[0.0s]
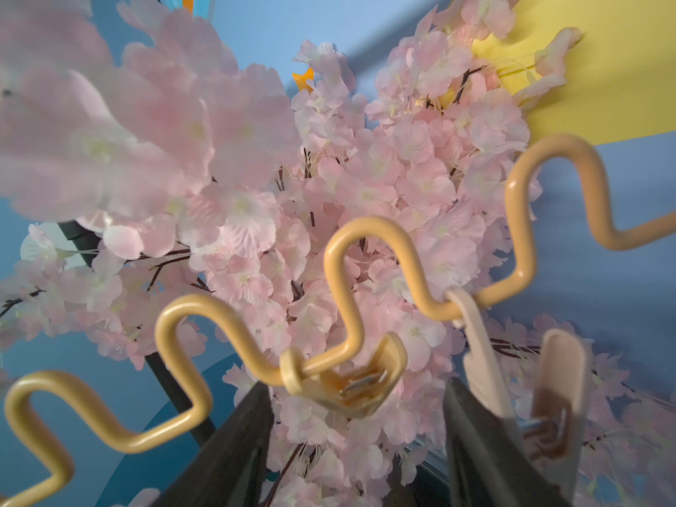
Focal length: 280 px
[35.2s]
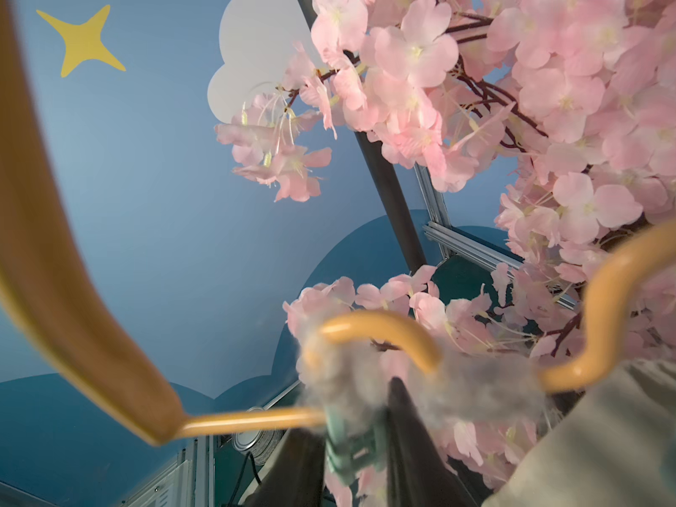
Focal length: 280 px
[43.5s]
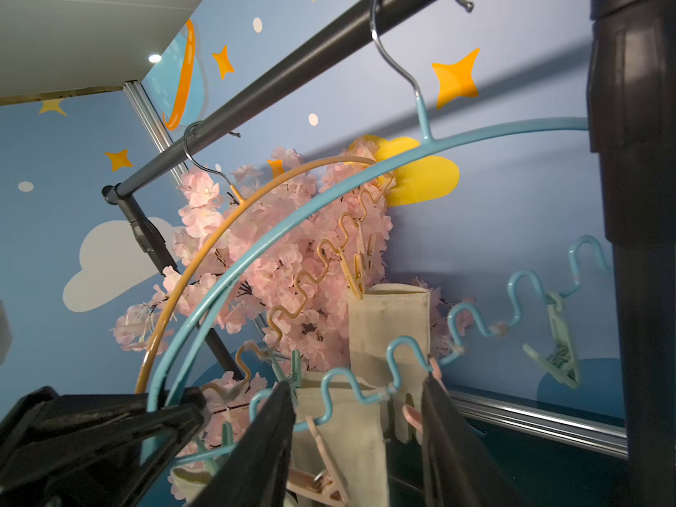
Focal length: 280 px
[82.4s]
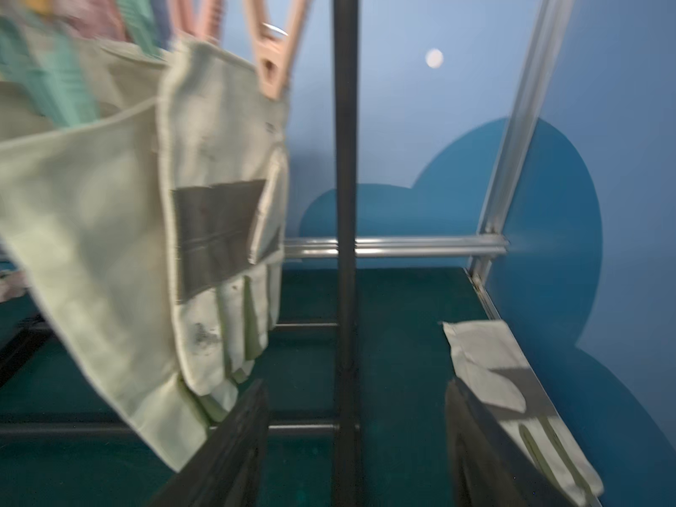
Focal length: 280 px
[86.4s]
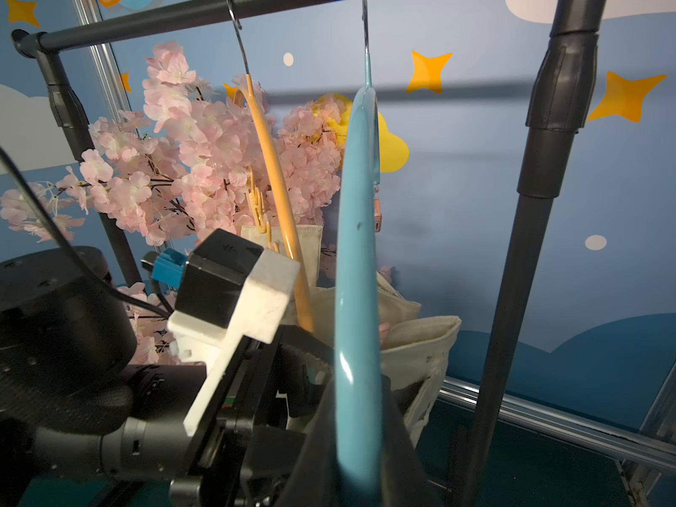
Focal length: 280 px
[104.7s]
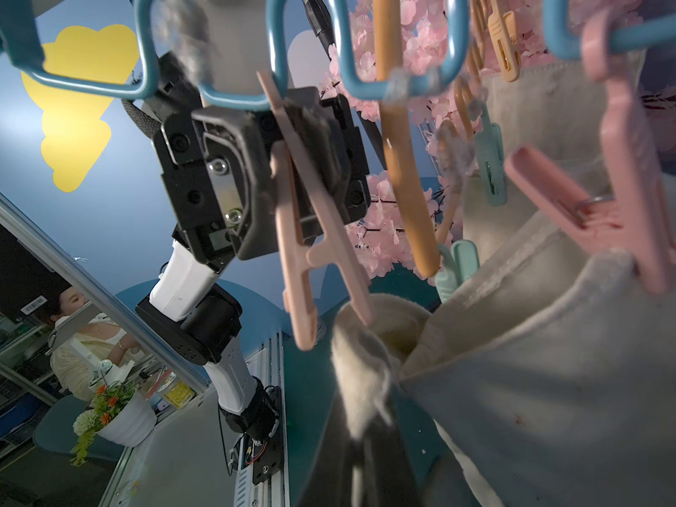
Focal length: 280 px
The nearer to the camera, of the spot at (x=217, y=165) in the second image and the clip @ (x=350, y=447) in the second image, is the clip @ (x=350, y=447) in the second image.
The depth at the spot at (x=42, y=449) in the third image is 15.9 cm.
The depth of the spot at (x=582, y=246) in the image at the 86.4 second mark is 42.9 cm.
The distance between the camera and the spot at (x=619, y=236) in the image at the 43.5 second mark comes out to 13.4 cm.
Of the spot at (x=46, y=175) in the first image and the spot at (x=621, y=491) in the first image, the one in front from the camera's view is the spot at (x=46, y=175) in the first image.
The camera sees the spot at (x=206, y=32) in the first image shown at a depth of 10.3 cm.
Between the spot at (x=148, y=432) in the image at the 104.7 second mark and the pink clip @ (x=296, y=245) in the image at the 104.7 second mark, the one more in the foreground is the pink clip @ (x=296, y=245) in the image at the 104.7 second mark.
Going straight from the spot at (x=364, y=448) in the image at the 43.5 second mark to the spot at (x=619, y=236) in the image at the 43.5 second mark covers 31.3 cm.
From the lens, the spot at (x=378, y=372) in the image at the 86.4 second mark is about 7.2 cm away.
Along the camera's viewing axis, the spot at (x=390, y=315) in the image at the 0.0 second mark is 19.2 cm out.
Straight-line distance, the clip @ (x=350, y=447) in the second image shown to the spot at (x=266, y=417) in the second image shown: 3.6 cm.
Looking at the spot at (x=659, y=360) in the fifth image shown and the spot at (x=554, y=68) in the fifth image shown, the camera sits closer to the spot at (x=554, y=68) in the fifth image shown.
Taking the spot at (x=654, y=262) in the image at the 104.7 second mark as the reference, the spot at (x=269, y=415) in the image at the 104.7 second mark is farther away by 61.5 cm.
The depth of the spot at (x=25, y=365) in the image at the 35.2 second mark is 54.5 cm.
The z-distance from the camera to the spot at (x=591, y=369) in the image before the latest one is 49.8 cm.
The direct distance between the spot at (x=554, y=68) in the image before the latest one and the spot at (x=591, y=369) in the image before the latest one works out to 55.8 cm.
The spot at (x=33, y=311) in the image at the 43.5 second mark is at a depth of 63.4 cm.
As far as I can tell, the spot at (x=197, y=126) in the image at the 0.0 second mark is 9.8 cm from the camera.
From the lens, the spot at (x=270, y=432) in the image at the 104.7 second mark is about 68.1 cm away.
